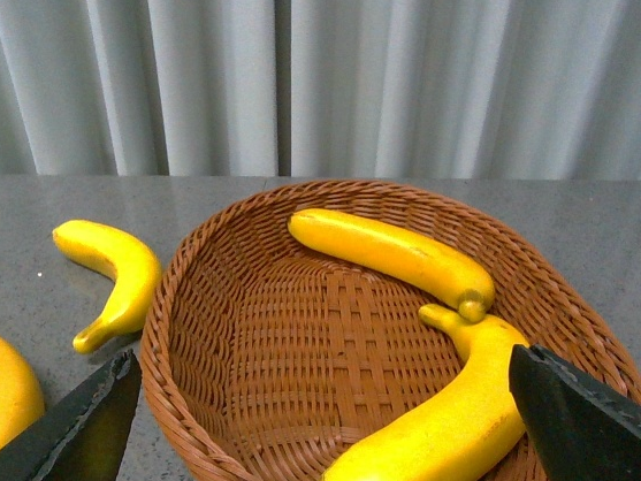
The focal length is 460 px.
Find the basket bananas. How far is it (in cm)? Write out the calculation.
Position in the image: (388, 251)
Edges: (301, 210), (493, 300)
Apparent size = sqrt((493 - 301)**2 + (300 - 210)**2) = 212 px
Real size ~ 17.3 cm
Distance from the camera = focal length * real size / apparent size = 460 * 17.3 / 212 = 37.5 cm
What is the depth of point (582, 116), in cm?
56.5
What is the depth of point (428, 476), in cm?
19.4
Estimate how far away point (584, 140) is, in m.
0.588
